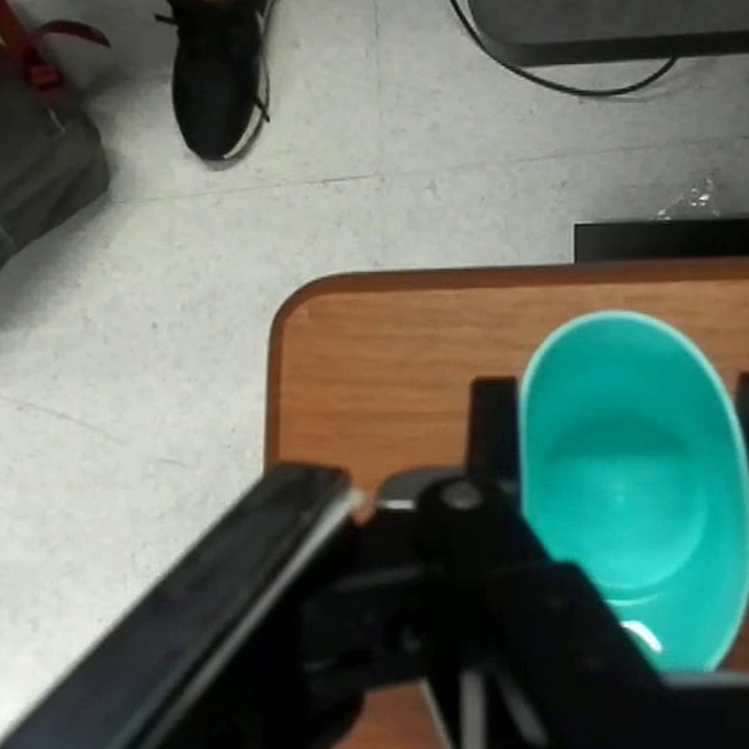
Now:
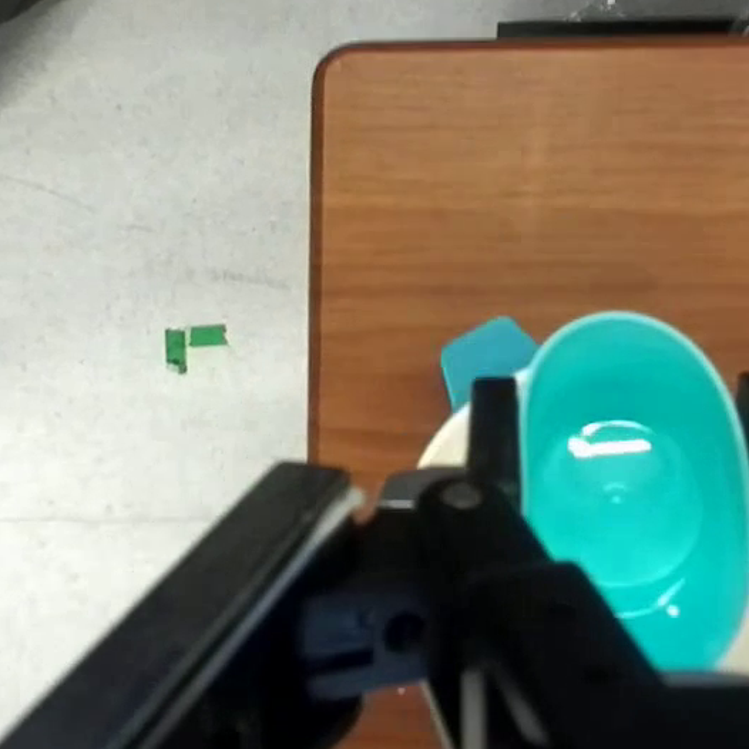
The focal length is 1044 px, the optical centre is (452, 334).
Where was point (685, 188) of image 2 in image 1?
out of view
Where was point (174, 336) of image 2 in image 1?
hidden
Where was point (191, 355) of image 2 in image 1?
hidden
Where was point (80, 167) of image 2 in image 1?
[109, 393]
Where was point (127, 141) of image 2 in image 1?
[161, 364]
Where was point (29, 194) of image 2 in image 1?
[52, 424]
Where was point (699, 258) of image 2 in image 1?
out of view
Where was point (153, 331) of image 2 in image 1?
hidden
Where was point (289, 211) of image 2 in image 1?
hidden
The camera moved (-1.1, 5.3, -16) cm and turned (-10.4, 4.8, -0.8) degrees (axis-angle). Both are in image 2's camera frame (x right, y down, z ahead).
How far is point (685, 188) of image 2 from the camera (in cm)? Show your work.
Match in image 1: out of view, so can't triangulate
Estimated depth ≈ 37.8 cm
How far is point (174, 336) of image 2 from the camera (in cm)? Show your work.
Match in image 1: hidden, so can't triangulate
Estimated depth ≈ 113.5 cm
